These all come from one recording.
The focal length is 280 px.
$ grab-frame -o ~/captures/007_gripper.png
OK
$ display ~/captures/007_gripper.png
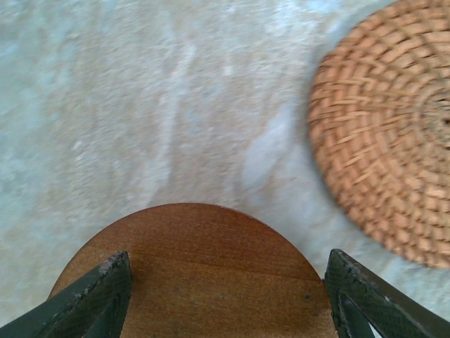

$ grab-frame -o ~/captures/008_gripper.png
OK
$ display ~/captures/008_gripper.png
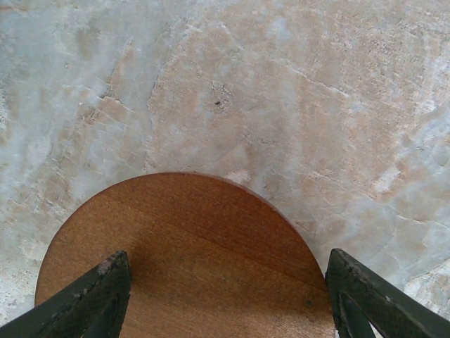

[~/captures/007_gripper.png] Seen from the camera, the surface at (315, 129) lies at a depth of 0.106 m.
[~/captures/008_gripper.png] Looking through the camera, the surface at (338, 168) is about 0.101 m away.
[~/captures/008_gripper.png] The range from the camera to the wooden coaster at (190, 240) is 0.096 m.
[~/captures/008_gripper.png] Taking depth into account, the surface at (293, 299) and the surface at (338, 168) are 0.049 m apart.
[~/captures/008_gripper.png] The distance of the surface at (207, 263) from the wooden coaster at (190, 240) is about 0.010 m.
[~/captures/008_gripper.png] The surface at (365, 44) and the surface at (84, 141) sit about 0.113 m from each other.
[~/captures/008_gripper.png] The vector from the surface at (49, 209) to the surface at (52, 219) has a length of 0.004 m.
